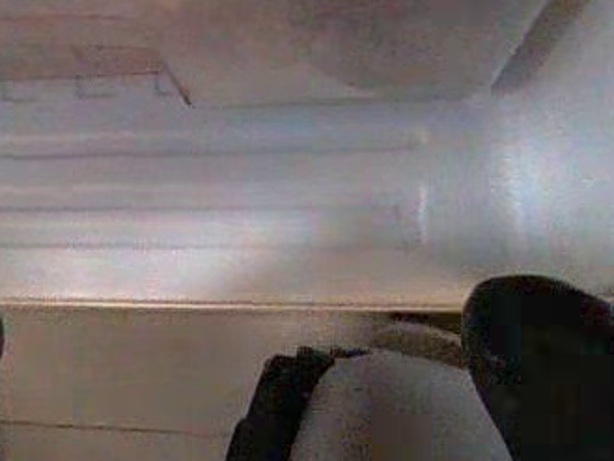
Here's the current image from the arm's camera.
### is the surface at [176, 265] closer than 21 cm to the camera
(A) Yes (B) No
B

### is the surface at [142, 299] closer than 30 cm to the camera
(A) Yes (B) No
B

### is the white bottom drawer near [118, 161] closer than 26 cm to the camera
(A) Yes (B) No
B

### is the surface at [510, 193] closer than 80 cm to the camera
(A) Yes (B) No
A

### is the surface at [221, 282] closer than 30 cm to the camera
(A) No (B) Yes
A

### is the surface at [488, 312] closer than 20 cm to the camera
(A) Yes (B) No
A

